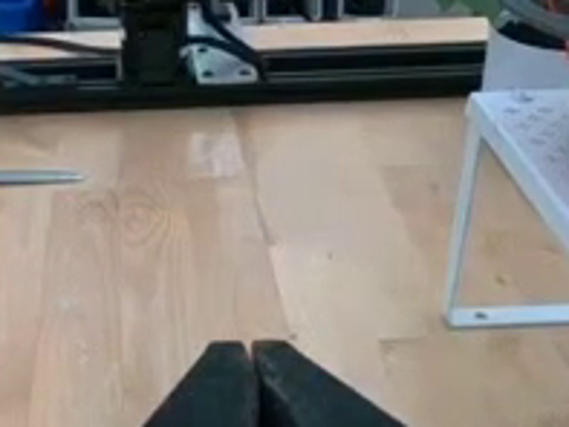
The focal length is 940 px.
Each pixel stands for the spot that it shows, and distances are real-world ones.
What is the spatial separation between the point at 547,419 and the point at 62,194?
0.34 metres

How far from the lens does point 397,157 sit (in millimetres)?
711

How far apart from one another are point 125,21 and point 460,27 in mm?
328

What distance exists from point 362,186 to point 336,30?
0.28 metres

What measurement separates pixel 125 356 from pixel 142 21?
336 mm

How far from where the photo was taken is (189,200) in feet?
2.11

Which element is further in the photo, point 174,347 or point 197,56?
point 197,56

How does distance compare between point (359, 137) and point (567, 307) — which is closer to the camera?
point (567, 307)

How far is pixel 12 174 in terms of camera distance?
2.152ft

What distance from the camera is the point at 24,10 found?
2159mm

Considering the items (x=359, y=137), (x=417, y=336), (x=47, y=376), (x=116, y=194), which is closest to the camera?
(x=47, y=376)

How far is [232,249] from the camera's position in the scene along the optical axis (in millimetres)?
593

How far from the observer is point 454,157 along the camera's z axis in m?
0.71

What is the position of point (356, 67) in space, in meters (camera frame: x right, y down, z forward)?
(0.059, -0.125, 0.814)

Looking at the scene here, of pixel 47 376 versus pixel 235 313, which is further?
pixel 235 313

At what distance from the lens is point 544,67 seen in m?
0.68

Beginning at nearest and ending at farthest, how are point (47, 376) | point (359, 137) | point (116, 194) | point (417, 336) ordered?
point (47, 376) < point (417, 336) < point (116, 194) < point (359, 137)

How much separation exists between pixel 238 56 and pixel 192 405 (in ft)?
2.37

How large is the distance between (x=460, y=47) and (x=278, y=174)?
25.6 cm

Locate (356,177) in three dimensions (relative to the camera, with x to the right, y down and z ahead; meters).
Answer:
(0.049, -0.026, 0.682)

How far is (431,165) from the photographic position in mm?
700

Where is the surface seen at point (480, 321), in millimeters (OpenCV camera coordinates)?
(107, 61, 541)

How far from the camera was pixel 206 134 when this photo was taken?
731mm
